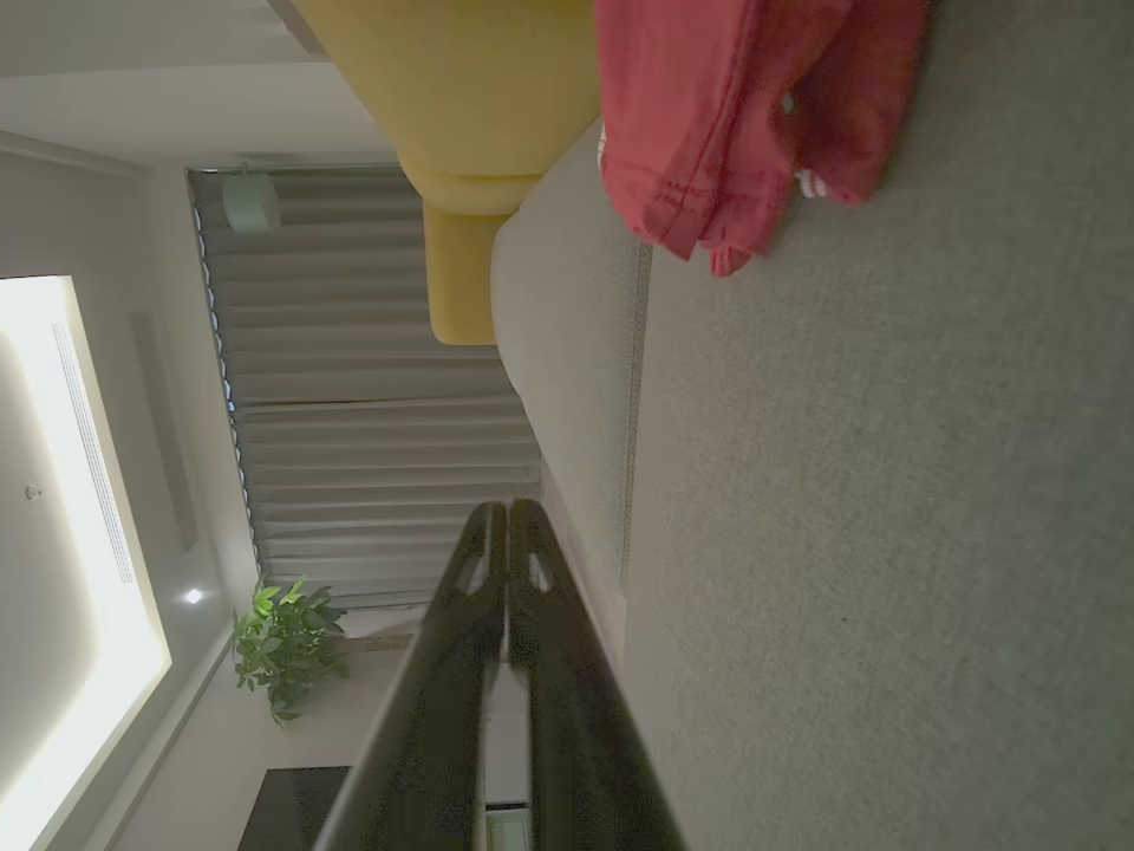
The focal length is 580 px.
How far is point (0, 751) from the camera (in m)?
2.040
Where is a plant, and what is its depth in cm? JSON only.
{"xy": [288, 634], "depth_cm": 343.4}
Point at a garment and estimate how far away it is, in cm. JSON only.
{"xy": [708, 60], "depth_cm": 14.5}
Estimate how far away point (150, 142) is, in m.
2.470
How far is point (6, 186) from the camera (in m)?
2.250
